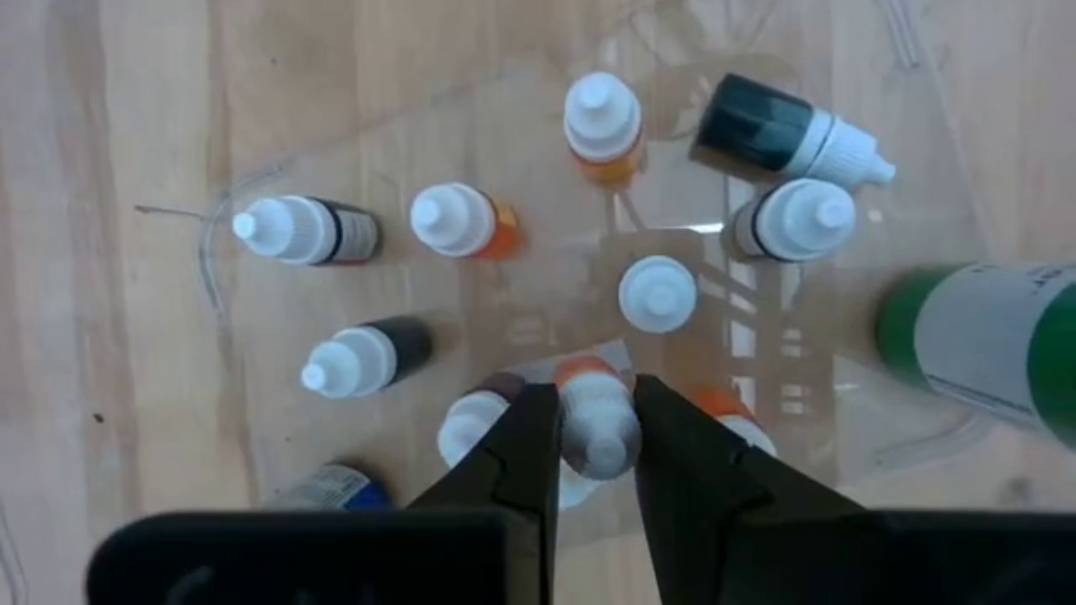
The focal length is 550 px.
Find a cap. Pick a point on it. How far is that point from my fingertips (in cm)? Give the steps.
Where the fingertips would meet: pixel (594, 397), depth ≈ 10.9 cm
Cap: pixel (659, 291), depth ≈ 12.2 cm
Forward = object depth - fingertip depth = 12.2 - 10.9 = 1.3 cm
Right of the fingertips ≈ 1.6 cm
Down from the fingertips ≈ -2.1 cm
Straight-line distance = √(forward² + right² + down²) = √(1.3² + 1.6² + (-2.1)²) = 2.9 cm
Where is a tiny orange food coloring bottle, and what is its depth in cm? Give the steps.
Position in the image: (464, 224)
Opposite edges: (464, 255), (469, 187)
Apparent size = √((469 - 464)² + (255 - 187)²) = 68 px
True size ≈ 1.6 cm
Distance from the camera = focal length × true size / apparent size = 550 × 1.6 / 68 = 12.9 cm
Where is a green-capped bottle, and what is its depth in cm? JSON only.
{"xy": [977, 320], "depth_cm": 10.4}
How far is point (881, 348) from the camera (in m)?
0.147
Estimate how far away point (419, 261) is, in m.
0.171
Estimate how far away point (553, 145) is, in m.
0.162
